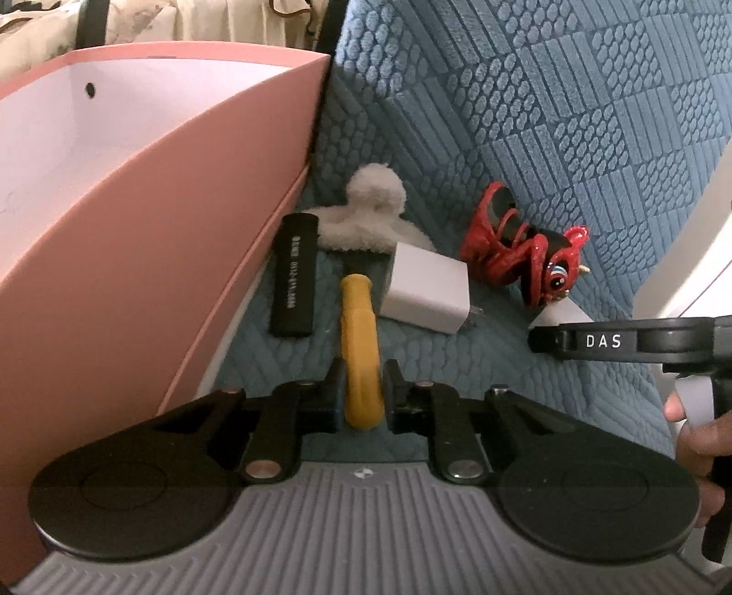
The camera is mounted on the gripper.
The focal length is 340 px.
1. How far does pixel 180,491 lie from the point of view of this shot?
4.8 cm
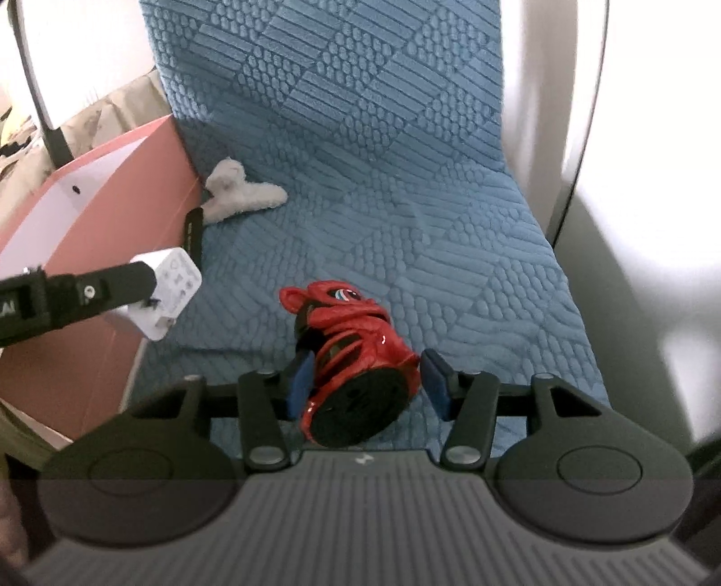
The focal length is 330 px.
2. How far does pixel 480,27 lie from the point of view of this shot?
23.0 cm
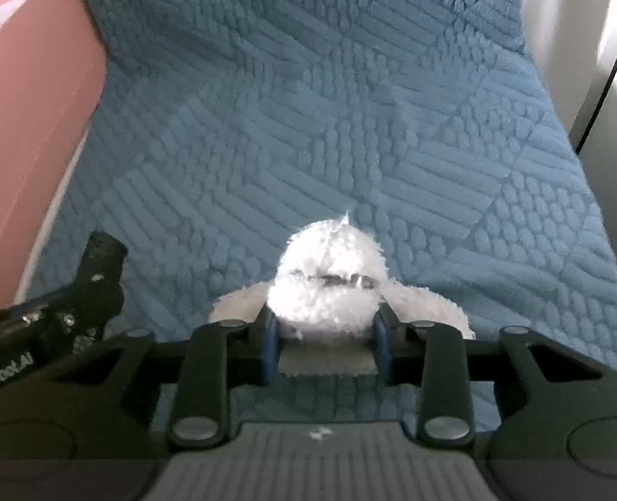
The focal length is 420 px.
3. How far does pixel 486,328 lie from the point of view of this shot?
19.2 cm
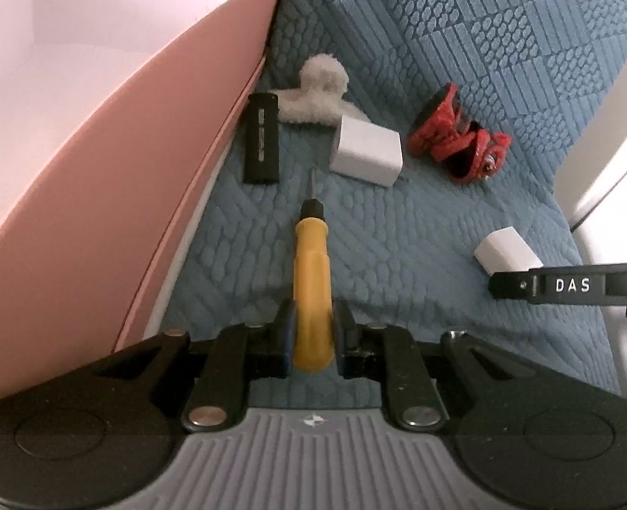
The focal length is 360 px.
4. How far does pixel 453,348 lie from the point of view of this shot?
8.9 cm
